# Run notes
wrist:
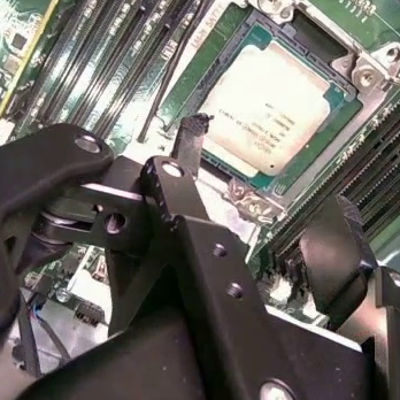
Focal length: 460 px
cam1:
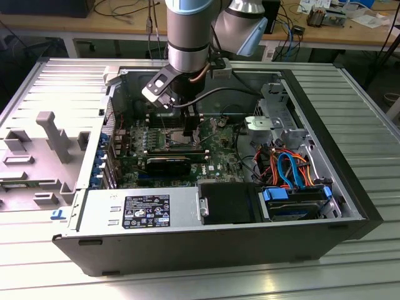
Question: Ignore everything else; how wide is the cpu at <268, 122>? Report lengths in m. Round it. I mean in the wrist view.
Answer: 0.04 meters

